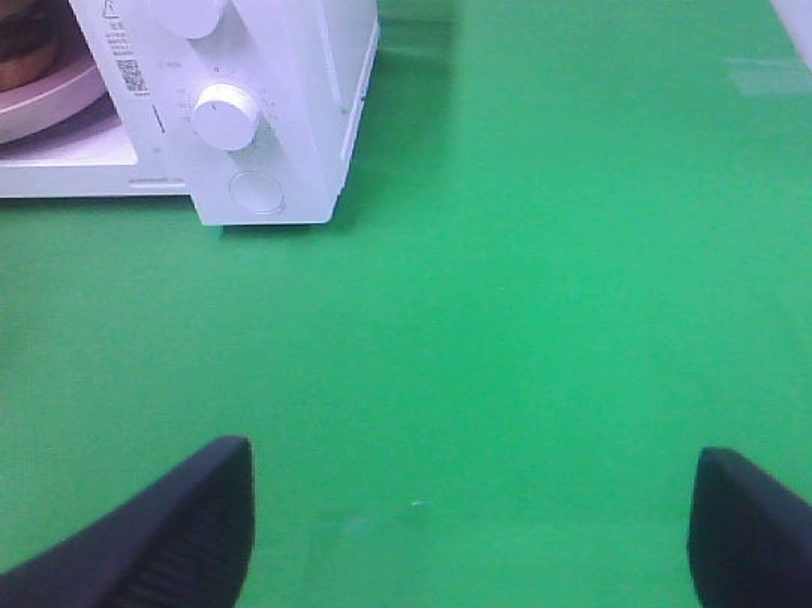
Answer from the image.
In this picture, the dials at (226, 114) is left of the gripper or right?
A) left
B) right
A)
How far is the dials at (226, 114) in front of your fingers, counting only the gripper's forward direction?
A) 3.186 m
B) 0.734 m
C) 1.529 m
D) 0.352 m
D)
